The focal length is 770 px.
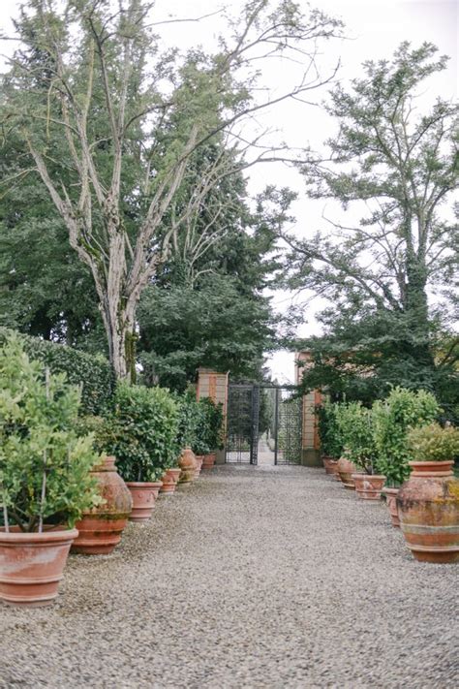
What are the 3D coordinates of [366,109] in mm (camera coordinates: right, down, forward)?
(3260, -5598, 18359)

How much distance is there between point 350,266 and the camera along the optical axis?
60.2 feet

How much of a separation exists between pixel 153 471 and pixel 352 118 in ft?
40.8

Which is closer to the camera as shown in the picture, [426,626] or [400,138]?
[426,626]

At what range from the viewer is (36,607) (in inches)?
185

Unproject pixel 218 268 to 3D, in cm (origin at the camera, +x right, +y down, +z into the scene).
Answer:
(-36, -243, 2478)

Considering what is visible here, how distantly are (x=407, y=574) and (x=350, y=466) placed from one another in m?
9.10

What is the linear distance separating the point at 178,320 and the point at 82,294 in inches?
116

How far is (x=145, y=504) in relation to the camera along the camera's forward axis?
8.92m

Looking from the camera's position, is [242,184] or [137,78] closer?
[137,78]

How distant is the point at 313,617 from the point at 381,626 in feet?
1.42

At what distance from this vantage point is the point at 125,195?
20.2 m

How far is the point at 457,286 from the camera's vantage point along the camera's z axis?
17312 mm

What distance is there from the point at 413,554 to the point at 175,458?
537cm

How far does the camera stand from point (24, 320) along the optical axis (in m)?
19.2

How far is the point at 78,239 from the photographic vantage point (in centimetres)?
1238

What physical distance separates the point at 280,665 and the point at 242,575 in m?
2.23

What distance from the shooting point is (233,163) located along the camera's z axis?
1689cm

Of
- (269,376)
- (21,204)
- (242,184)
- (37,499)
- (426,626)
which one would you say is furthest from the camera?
(269,376)

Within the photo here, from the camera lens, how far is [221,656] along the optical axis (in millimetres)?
3824

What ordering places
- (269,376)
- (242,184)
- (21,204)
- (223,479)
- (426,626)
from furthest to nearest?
(269,376) > (242,184) > (21,204) > (223,479) > (426,626)

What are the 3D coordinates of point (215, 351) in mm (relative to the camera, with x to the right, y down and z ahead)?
(-344, 166, 18906)

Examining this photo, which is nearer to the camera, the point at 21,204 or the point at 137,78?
the point at 137,78
